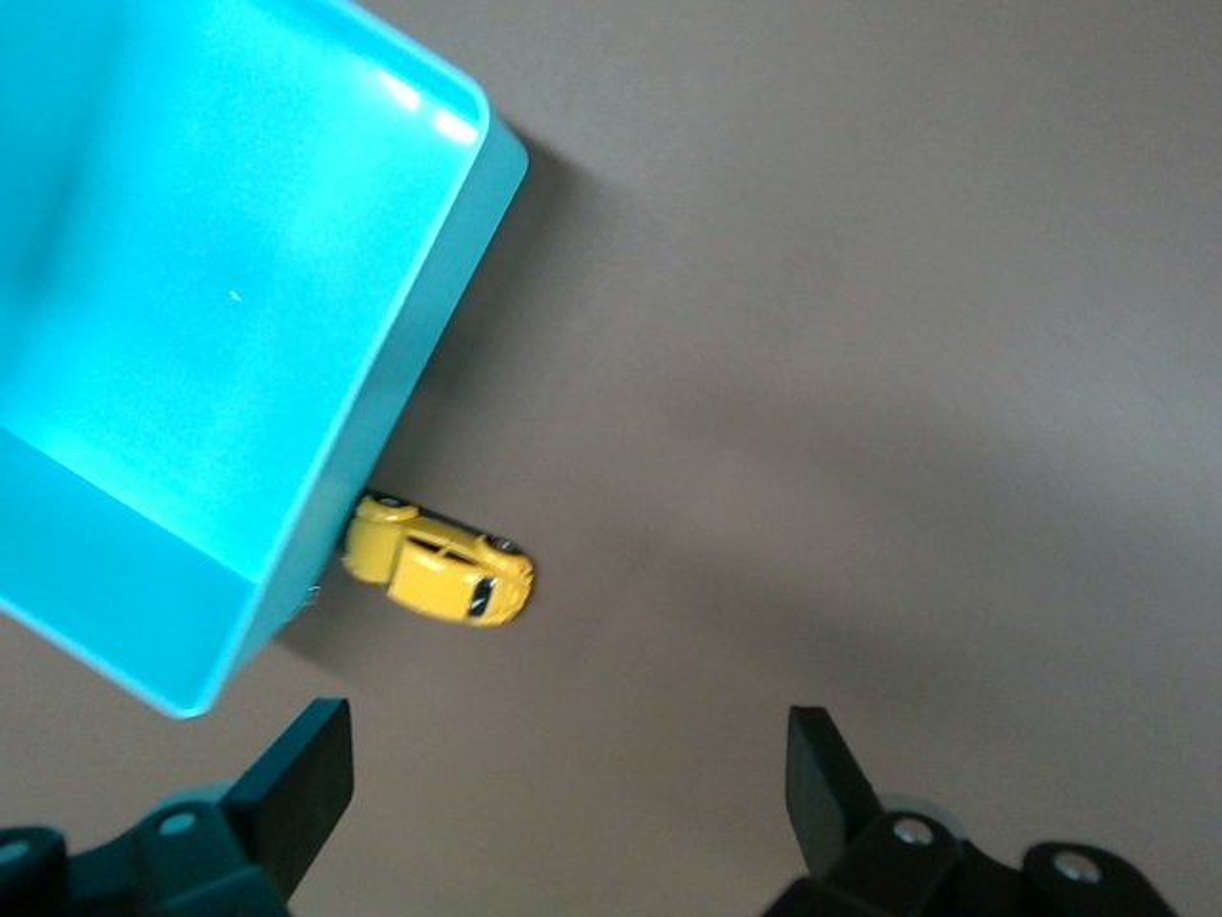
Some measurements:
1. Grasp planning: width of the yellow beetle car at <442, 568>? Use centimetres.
5.2
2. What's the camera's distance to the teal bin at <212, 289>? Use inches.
16.0
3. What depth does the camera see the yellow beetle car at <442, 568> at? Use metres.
0.396
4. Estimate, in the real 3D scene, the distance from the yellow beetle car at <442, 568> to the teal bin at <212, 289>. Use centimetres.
20.1
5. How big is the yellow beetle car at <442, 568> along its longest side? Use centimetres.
10.7
